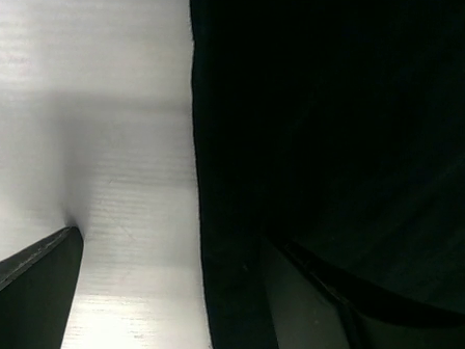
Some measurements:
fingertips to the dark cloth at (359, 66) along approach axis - 6 mm
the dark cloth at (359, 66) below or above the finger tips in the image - Above
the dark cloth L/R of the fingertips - Right
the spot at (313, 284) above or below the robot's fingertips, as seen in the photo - Below
